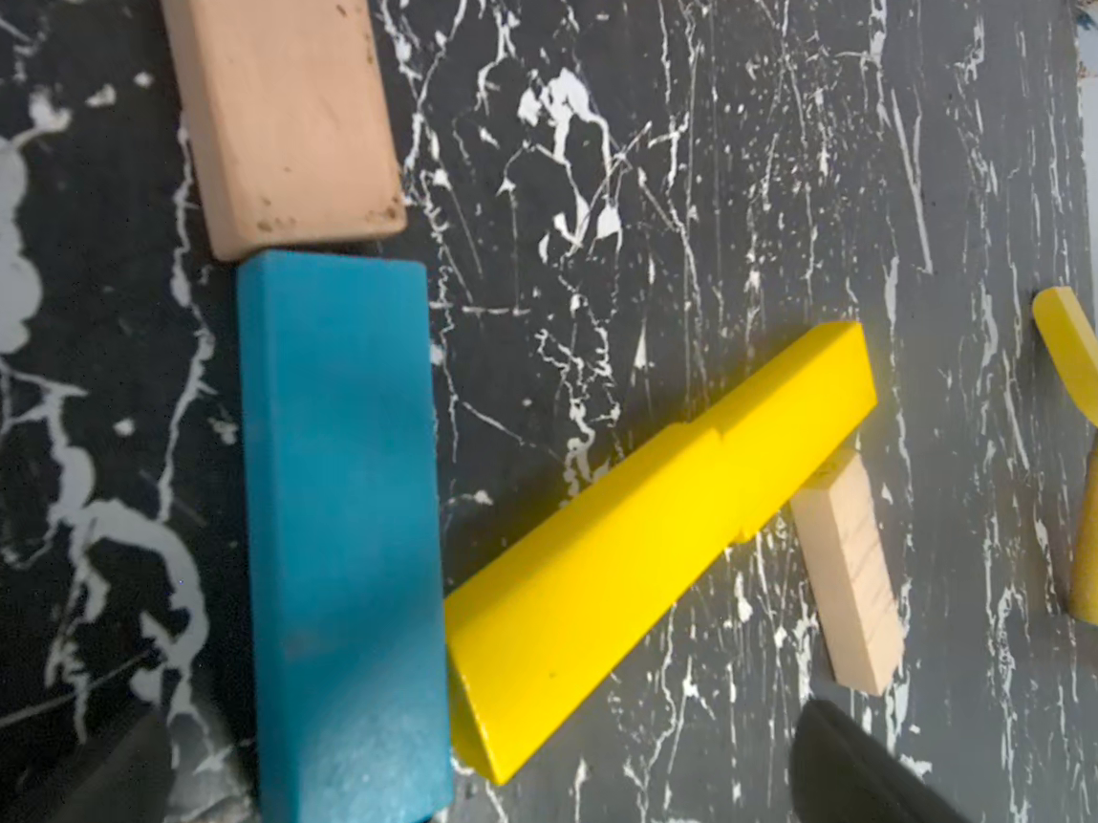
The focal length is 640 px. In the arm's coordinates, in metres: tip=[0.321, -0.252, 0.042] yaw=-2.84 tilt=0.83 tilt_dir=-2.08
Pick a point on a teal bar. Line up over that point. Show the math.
Teal bar: at (342, 558)
Going straight down, the gripper lands at: (422, 697)
Gap right in the picture ≈ -0.015 m
Gap up in the picture ≈ 0.022 m
Picture right, in the arm's axes = (cos(yaw), sin(yaw)) = (cos(-2.84), sin(-2.84)) = (-0.955, -0.297)
Picture up, in the arm's axes = (-sin(yaw), cos(yaw)) = (0.297, -0.955)
Move = gap right × picture right + gap up × picture up = -0.015 × (-0.955, -0.297) + 0.022 × (0.297, -0.955) = (0.021, -0.017) m
New position = tip + move = (0.321, -0.252) + (0.021, -0.017) = (0.342, -0.269) m
Distance to move = √(0.021² + (-0.017)²) = 0.027 m
Lined up before moving (within 0.02 m)? 0.027 ≥ 0.02, so no
